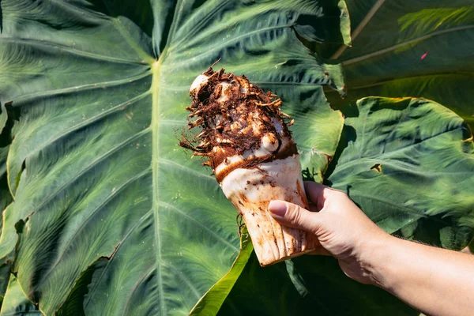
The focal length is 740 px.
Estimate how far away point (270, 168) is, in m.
0.893
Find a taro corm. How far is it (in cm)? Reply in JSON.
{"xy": [249, 156], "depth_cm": 88.5}
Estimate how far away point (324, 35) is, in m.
1.091
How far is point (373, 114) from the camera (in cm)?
110.9
